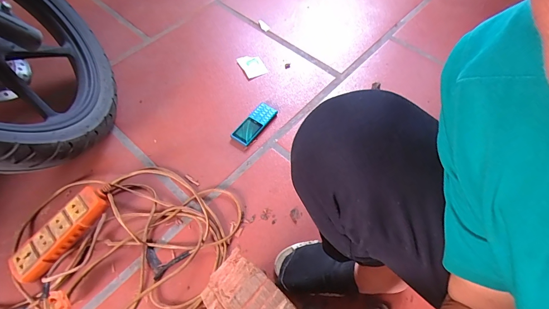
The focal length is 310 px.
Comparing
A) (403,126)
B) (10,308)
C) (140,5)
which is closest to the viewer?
(403,126)

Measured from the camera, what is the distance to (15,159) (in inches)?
19.99

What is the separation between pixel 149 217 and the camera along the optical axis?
640 millimetres

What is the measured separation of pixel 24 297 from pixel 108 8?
81.8cm

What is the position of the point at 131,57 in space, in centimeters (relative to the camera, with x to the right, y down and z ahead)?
(-39.5, -26.7, 86.7)

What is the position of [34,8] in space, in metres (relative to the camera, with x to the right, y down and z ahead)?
(-0.537, -0.328, 0.703)

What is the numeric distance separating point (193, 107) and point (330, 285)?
532mm

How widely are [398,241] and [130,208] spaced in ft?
1.907

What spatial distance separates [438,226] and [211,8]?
3.220 feet

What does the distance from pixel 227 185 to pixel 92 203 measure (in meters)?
0.260

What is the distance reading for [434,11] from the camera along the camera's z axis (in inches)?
40.05

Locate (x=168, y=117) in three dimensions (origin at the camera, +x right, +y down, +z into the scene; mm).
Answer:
(-263, -92, 782)

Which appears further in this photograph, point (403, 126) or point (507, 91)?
point (403, 126)

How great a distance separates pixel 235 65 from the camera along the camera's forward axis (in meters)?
0.875

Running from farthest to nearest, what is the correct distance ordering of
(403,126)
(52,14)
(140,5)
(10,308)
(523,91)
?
(140,5), (52,14), (10,308), (403,126), (523,91)

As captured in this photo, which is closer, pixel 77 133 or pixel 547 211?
pixel 547 211

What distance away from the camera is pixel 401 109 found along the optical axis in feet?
0.790

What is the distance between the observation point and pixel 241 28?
3.183ft

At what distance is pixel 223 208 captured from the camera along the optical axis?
66.0 centimetres

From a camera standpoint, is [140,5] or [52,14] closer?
[52,14]

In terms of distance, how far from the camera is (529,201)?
176 mm

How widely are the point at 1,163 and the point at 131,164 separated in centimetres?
24.6

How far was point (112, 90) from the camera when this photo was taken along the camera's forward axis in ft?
2.497
